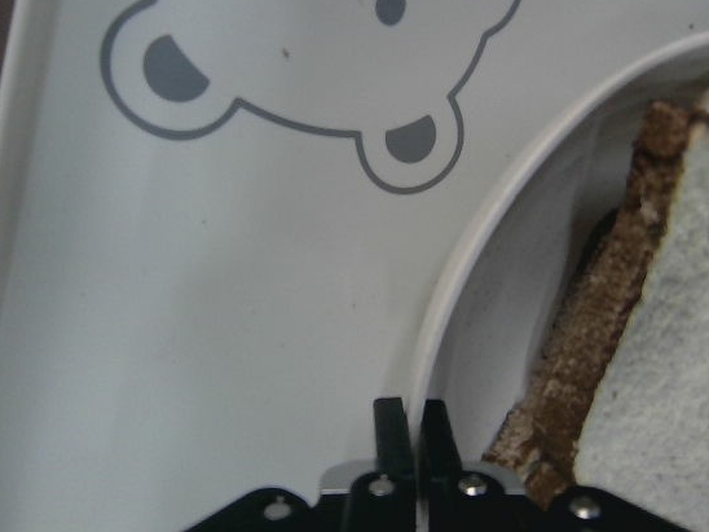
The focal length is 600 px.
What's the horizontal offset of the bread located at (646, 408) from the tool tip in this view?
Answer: 6.5 cm to the right.
